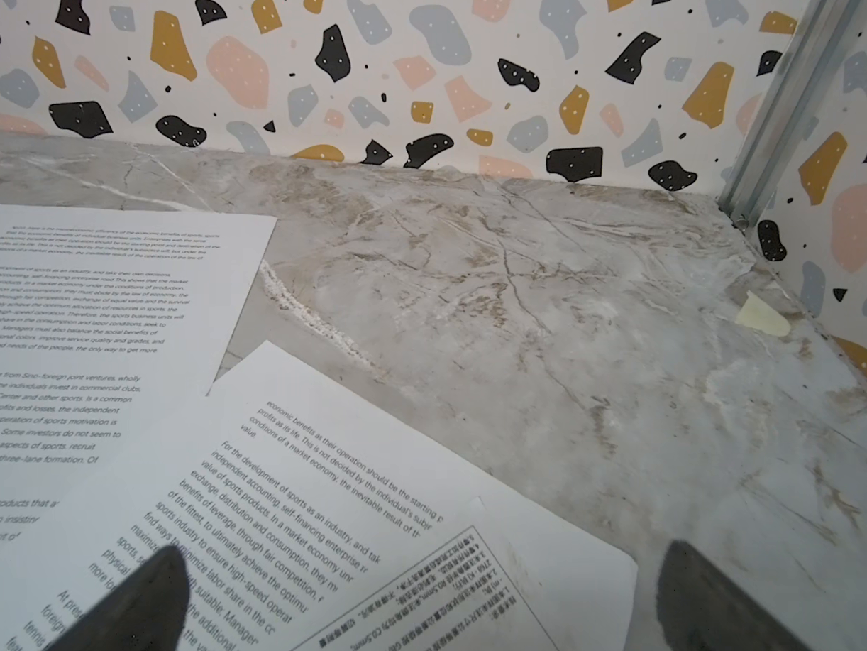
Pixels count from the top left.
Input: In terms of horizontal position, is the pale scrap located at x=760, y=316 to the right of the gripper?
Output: yes
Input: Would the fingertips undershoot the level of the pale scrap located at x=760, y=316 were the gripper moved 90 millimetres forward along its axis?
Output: yes
